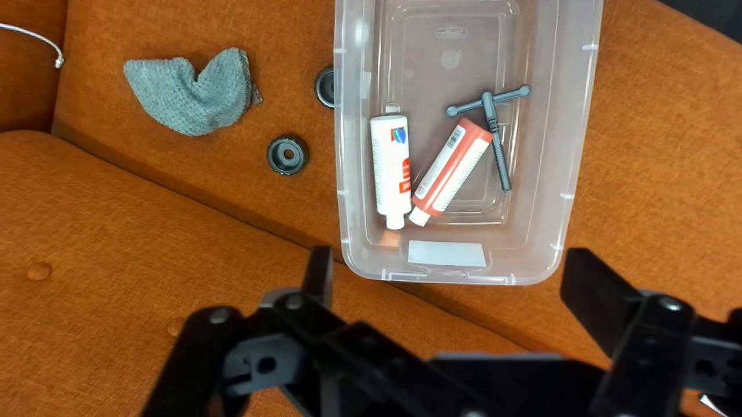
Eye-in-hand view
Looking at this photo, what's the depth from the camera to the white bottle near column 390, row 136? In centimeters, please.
58.7
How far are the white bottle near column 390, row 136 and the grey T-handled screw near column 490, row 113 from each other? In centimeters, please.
14.2
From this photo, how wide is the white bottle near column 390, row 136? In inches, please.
2.0
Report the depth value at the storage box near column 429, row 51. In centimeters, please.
59.4
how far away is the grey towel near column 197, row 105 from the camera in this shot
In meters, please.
0.578
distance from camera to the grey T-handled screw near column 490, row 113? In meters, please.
0.587
